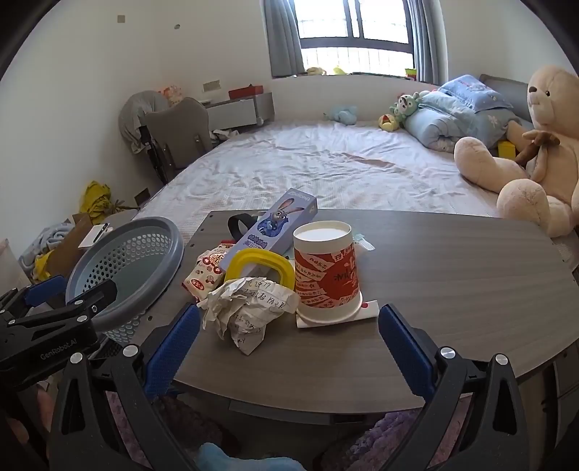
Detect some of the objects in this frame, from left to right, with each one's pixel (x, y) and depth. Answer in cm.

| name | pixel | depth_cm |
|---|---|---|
| gray plastic basket | [142, 256] | 43.1 |
| gray chair | [180, 132] | 117.9 |
| red white snack packet | [207, 275] | 25.9 |
| crumpled paper | [245, 306] | 18.8 |
| red box | [251, 90] | 134.1 |
| purple cartoon box | [273, 232] | 27.1 |
| red white paper bucket | [327, 285] | 18.7 |
| blue plush toy | [347, 116] | 135.0 |

